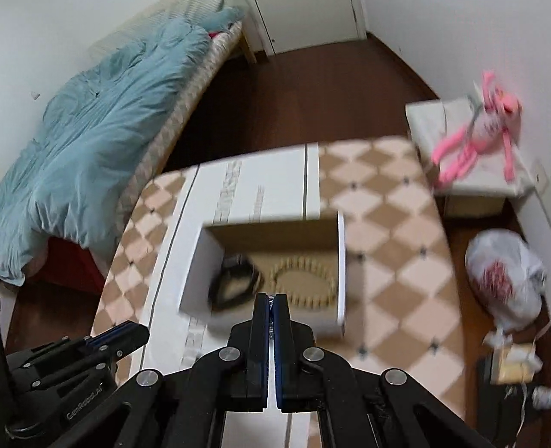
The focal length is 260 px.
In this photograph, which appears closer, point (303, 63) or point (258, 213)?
point (258, 213)

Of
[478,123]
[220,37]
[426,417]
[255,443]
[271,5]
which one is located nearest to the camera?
[426,417]

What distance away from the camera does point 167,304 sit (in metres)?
0.36

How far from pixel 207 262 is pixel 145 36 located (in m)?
2.08

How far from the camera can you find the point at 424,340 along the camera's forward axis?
0.24 metres

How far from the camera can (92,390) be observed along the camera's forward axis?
9.8cm

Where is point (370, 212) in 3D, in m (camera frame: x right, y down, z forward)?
(0.134, -0.017, 0.357)

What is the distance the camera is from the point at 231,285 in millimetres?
349

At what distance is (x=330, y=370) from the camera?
0.232 ft

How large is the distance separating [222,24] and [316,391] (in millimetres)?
1960

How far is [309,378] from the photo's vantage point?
7.3cm

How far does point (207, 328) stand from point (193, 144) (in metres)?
1.34

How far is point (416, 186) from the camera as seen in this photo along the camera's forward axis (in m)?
0.36

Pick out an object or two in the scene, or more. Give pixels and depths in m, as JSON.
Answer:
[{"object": "table", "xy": [397, 259], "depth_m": 0.306}, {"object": "pink toy", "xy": [482, 135], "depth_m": 0.583}, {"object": "bed", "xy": [101, 135], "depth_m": 0.534}]

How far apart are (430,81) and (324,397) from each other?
151.0 cm

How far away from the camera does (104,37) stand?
166.6 cm

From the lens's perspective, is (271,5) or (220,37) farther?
(271,5)

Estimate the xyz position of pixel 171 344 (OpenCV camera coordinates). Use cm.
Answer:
(-14.4, 16.7, 32.1)
